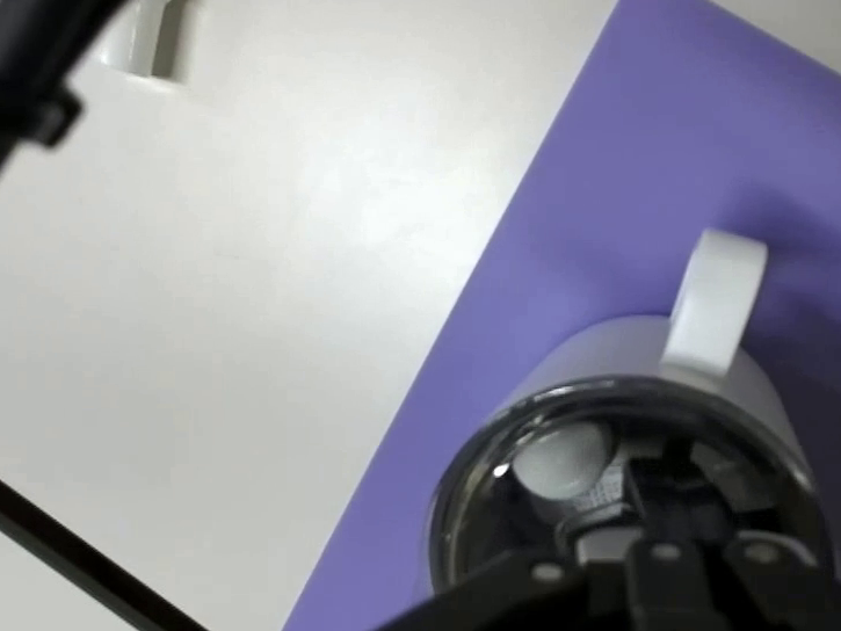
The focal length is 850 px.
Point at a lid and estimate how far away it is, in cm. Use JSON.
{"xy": [566, 463], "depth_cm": 18.2}
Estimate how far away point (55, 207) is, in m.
0.292
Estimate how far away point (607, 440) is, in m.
0.181
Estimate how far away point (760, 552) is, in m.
0.127
